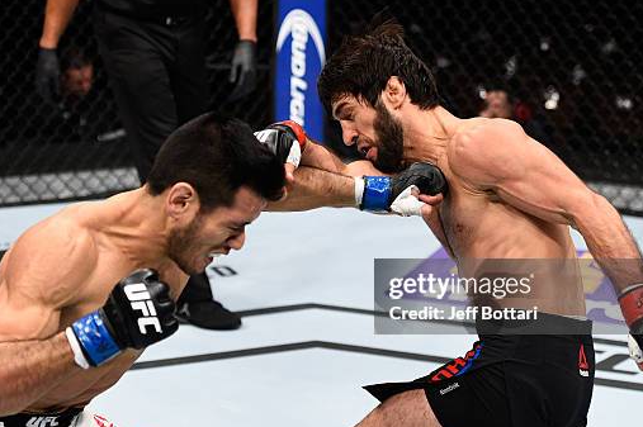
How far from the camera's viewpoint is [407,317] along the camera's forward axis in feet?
13.6

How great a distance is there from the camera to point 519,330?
2.45m

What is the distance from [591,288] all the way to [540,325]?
196cm

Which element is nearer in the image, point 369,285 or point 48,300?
point 48,300

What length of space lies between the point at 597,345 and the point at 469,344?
1.33 ft

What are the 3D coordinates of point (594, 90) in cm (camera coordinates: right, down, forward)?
(124, -56, 584)

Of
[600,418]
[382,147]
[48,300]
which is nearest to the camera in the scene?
[48,300]

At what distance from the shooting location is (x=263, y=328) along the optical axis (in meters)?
4.04

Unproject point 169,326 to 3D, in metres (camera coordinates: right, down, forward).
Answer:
(-0.24, 0.18, 2.01)

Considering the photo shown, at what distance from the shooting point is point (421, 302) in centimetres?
431

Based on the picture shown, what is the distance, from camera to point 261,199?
7.25ft

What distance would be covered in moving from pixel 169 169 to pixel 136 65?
189 cm

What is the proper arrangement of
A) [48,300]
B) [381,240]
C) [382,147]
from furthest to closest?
[381,240]
[382,147]
[48,300]

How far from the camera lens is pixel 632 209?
544cm

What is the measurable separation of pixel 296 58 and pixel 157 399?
8.16 ft

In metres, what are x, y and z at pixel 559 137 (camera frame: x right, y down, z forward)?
(1.10, -0.35, 5.89)

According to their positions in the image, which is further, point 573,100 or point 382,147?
point 573,100

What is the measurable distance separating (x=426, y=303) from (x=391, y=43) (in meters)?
1.79

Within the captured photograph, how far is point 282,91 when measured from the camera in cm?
569

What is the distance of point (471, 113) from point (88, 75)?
5.84 feet

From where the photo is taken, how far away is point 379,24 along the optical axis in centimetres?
270

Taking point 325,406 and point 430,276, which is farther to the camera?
point 430,276

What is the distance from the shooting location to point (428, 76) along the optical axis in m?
2.59
